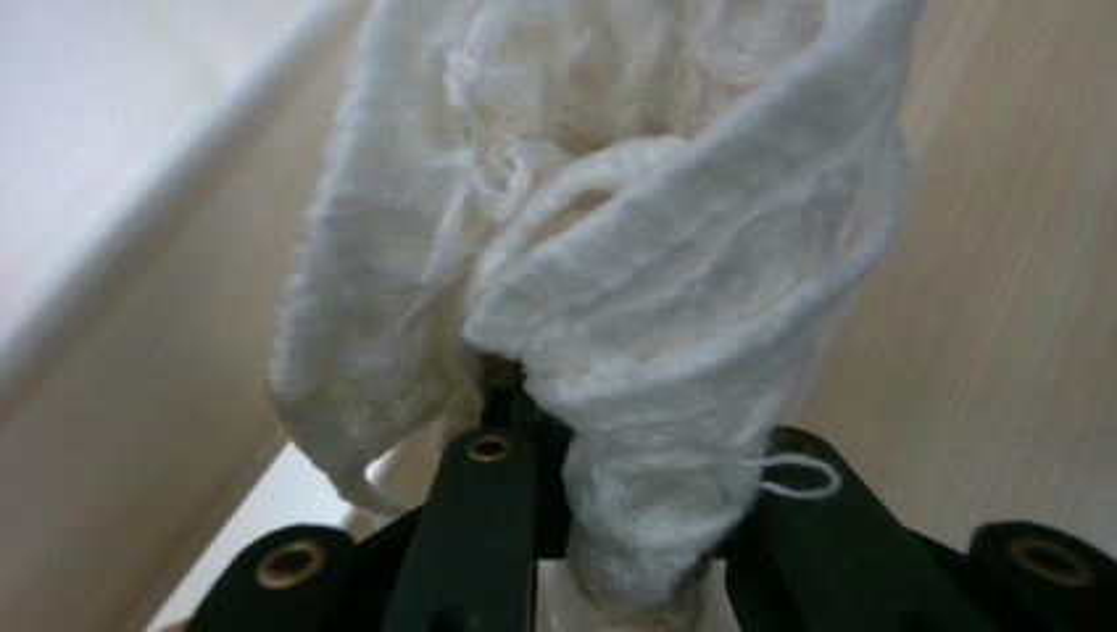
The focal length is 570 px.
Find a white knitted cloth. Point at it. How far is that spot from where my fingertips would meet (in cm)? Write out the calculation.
Where the fingertips would meet: at (607, 354), depth ≈ 11.4 cm
White knitted cloth: at (601, 214), depth ≈ 5.8 cm
Ahead = object depth − fingertip depth = 5.8 − 11.4 = -5.6 cm
Right of the fingertips ≈ -0.5 cm
Down from the fingertips ≈ -1.8 cm
Total distance = √(ahead² + right² + down²) = √((-5.6)² + (-0.5)² + (-1.8)²) = 5.9 cm
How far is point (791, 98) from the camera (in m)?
0.05
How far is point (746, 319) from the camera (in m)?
0.06
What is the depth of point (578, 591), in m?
0.08
